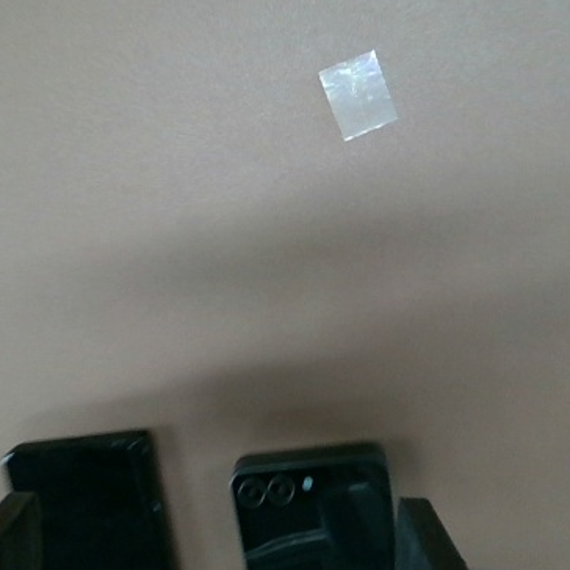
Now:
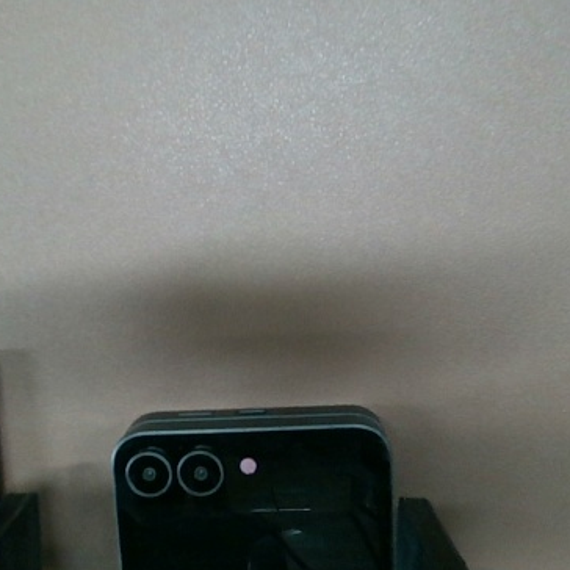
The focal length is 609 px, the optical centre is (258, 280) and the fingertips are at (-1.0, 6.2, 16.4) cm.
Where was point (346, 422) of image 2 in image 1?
[360, 456]
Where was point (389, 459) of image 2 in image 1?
[388, 471]
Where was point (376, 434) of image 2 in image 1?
[379, 462]
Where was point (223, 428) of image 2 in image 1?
[290, 465]
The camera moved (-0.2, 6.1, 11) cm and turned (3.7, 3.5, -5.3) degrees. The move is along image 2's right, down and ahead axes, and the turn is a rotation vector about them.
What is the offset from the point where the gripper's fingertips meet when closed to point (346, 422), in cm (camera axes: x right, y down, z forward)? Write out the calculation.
Match in image 1: (360, 456)
Lens distortion: small
Without the rotation = (360, 456) rotated by (-3.7, -3.5, 5.3) degrees = (305, 505)
Disparity in y = 505 - 422 = 83 px
Pixels from centre = 505 - 280 = 225 px
Depth = (focal length * move down - pixels from centre * move ahead) / disparity = (609 * 6.1 - 225 * 11) / 83 = (3714.9 - 2475) / 83 = 1239.9 / 83 = 14.9 cm
Right of the camera = (x - centre x) * depth / focal length = (346 - 258) * 14.9 / 609 = 2.2 cm
Down from the camera = (y - centre y) * depth / focal length = (422 - 280) * 14.9 / 609 = 3.5 cm
Offset = (right, down, depth) - fingertips = (2.2, 3.5, 14.9) - (-1.0, 6.2, 16.4) = (3.2, -2.7, -1.5) cm
If I closed now, would that point be between the fingertips? no
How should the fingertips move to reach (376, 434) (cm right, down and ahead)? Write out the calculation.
Match in image 1: (379, 462)
Lens distortion: small
Without the rotation = (379, 462) rotated by (-3.7, -3.5, 5.3) degrees = (324, 513)
Disparity in y = 513 - 434 = 79 px
Pixels from centre = 513 - 280 = 233 px
Depth = (focal length * move down - pixels from centre * move ahead) / disparity = (609 * 6.1 - 233 * 11) / 79 = (3714.9 - 2563) / 79 = 1151.9 / 79 = 14.6 cm
Right of the camera = (x - centre x) * depth / focal length = (376 - 258) * 14.6 / 609 = 2.8 cm
Down from the camera = (y - centre y) * depth / focal length = (434 - 280) * 14.6 / 609 = 3.7 cm
Offset = (right, down, depth) - fingertips = (2.8, 3.7, 14.6) - (-1.0, 6.2, 16.4) = (3.8, -2.5, -1.8) cm
If I closed now, would that point be between the fingertips? no
